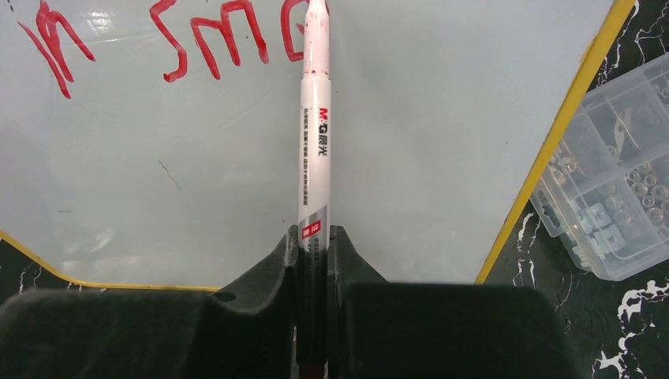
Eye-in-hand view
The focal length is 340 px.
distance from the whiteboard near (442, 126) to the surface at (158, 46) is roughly 120 mm
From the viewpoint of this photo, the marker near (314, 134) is 106 mm away.
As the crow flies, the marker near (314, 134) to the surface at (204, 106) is 70 mm.
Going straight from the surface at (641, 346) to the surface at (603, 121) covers 190 mm.
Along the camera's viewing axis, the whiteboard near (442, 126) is 151 mm out.
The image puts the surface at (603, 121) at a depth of 259 mm.
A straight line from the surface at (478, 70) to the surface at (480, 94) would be 11 mm long.
